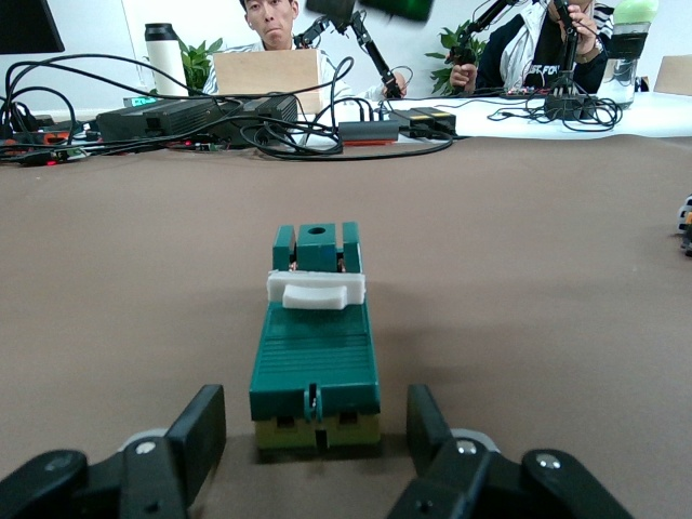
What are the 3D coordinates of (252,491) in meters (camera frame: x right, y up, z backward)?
(-0.032, -0.074, -0.136)

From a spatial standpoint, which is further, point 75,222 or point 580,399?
point 75,222

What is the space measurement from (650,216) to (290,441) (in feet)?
1.111

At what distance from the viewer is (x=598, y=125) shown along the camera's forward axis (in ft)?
2.362

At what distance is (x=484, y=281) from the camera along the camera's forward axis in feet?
0.831

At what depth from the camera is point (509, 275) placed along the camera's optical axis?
0.849 feet

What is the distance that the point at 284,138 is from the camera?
22.12 inches

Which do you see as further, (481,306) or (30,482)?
(481,306)

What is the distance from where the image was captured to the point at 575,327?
0.683 feet

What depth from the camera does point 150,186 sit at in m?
0.470

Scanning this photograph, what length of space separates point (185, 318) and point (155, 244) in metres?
0.119

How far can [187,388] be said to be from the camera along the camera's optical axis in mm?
180

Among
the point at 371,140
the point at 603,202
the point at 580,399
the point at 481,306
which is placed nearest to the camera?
the point at 580,399

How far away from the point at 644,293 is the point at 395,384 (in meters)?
0.160

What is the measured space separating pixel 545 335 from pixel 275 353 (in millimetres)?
132

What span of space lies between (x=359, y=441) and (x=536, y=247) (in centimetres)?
20.7

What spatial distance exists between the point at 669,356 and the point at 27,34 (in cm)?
92.1

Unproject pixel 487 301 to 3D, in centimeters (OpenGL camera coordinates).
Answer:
(7.7, -2.1, -23.3)

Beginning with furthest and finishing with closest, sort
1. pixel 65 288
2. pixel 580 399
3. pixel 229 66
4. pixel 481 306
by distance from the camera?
pixel 229 66
pixel 65 288
pixel 481 306
pixel 580 399

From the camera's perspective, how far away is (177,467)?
113mm

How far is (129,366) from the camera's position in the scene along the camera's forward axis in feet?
0.640

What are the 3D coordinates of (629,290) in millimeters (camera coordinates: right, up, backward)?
(160, -15, -237)
